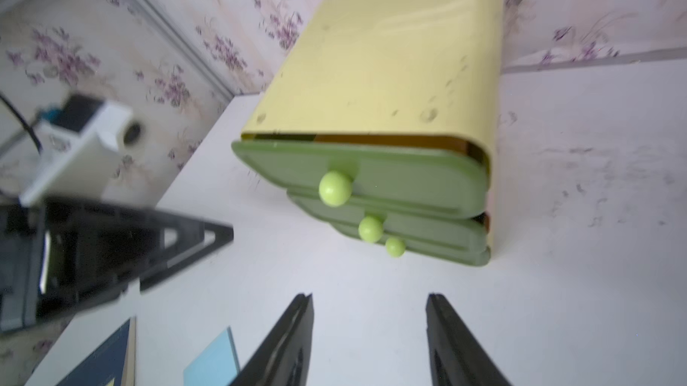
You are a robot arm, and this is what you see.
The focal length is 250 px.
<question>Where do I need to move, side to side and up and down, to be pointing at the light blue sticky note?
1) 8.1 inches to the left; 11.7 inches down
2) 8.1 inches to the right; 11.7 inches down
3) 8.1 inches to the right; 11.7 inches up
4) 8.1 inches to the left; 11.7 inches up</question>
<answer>1</answer>
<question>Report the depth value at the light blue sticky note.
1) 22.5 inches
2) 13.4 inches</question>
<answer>2</answer>
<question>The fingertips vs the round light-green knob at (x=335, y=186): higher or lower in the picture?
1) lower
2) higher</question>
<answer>1</answer>
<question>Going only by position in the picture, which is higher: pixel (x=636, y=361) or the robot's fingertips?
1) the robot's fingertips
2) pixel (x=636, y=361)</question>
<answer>1</answer>
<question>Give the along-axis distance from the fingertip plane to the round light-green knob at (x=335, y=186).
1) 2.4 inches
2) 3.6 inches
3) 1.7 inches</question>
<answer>2</answer>
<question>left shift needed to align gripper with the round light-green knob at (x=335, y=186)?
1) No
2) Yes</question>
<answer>2</answer>
